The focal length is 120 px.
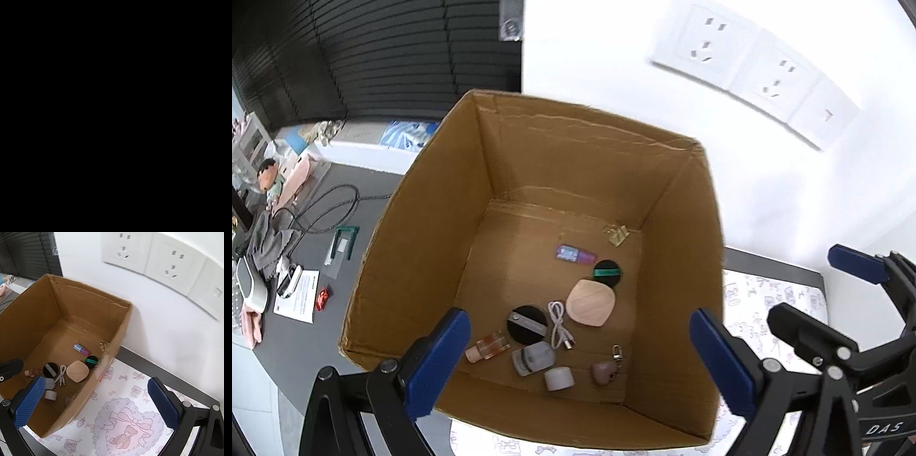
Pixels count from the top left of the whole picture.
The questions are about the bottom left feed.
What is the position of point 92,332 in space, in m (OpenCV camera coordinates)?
(-0.068, -0.043, 0.433)

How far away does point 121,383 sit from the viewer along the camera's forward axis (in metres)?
0.377

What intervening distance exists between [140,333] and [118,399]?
20.7 cm

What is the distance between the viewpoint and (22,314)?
27.8 cm

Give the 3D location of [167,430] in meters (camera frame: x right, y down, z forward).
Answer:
(0.201, 0.287, 0.310)

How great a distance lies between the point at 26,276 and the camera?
1.452 ft

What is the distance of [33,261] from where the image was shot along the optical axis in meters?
0.331

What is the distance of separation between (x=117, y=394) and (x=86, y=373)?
119 mm

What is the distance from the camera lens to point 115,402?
349 mm

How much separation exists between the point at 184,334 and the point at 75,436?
1.338 ft

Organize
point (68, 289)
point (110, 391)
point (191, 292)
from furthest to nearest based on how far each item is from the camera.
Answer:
point (110, 391)
point (68, 289)
point (191, 292)

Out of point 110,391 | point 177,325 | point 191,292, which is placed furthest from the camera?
point 110,391

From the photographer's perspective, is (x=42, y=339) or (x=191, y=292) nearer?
(x=191, y=292)

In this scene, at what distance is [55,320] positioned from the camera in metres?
0.437

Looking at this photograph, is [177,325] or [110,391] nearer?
[177,325]

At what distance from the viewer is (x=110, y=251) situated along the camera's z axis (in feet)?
0.584

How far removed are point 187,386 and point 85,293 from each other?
464mm

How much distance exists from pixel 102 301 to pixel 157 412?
0.371 metres

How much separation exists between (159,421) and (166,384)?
126 millimetres

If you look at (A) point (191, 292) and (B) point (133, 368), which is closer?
(A) point (191, 292)

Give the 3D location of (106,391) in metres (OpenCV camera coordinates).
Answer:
(-0.014, 0.146, 0.362)

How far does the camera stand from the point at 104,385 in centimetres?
37.0

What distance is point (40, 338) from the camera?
0.400 metres
